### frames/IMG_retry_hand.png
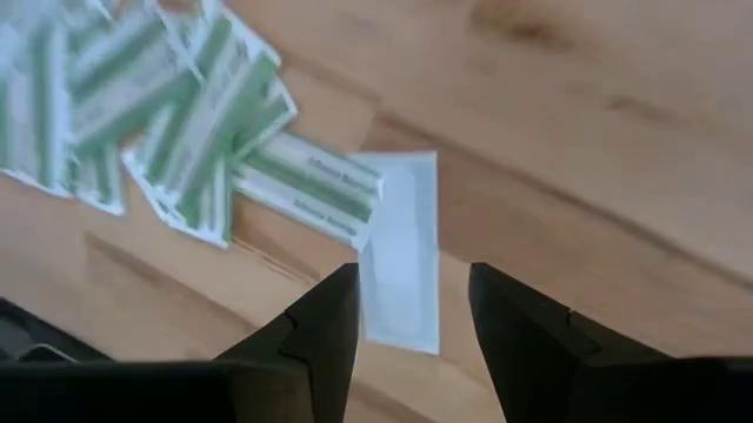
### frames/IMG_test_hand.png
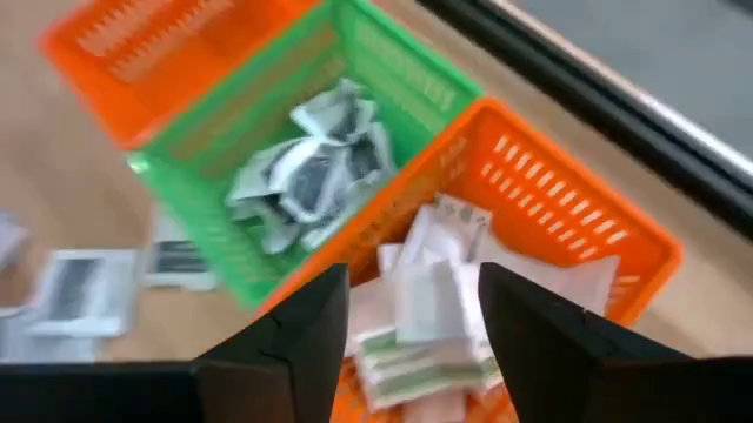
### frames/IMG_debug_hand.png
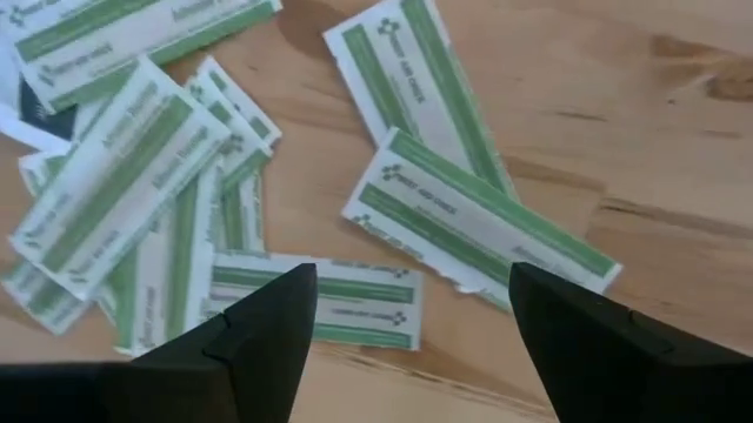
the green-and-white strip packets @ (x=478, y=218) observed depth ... 13.0 centimeters
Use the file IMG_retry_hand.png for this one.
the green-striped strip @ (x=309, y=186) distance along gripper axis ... 5.5 centimeters
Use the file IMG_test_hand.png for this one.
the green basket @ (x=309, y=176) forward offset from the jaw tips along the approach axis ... 12.0 centimeters
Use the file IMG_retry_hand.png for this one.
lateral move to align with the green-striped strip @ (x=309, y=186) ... 4.1 centimeters to the left
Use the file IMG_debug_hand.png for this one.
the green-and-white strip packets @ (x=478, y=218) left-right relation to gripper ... Right
